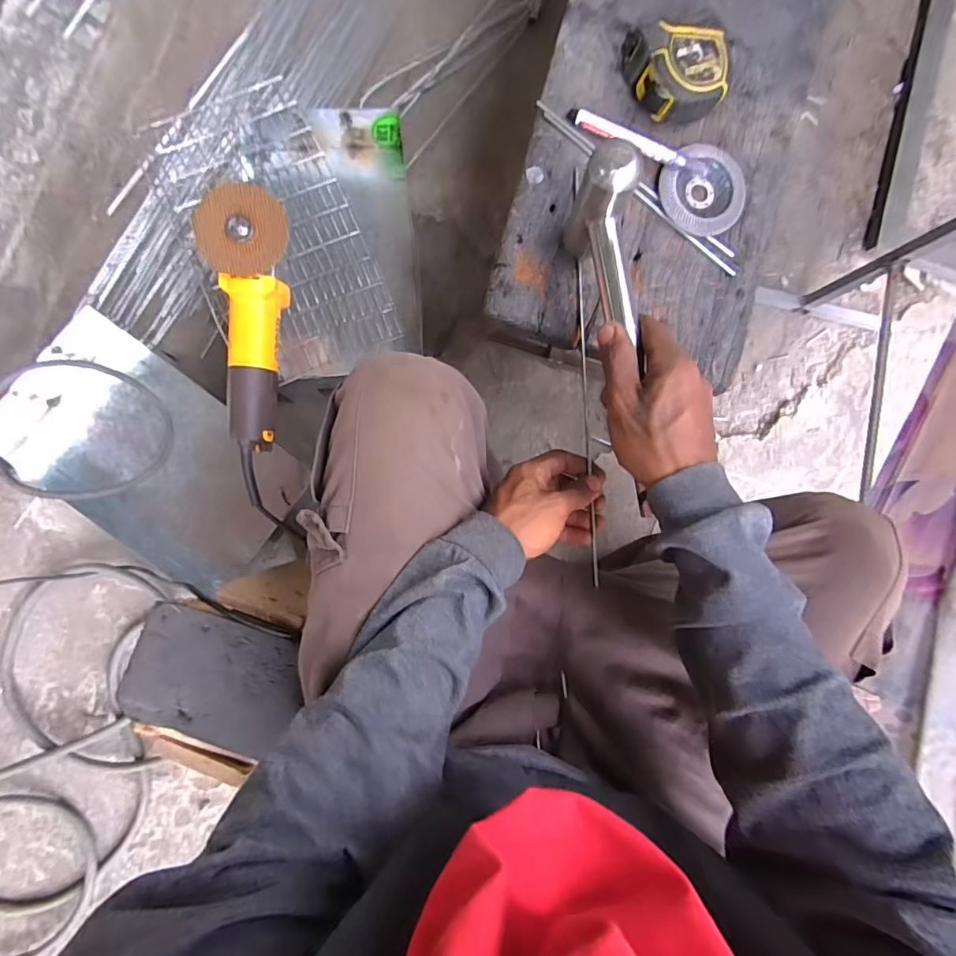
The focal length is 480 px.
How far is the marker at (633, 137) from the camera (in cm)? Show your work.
Edge pixels: (569, 113), (686, 164)
Actual size across the view: about 11.4 cm
Apparent size = sqrt((686 - 569)^2 + (164 - 113)^2) = 128 px
Depth = focal length * actual size / apparent size = 480 * 11.4 / 128 = 42.8 cm
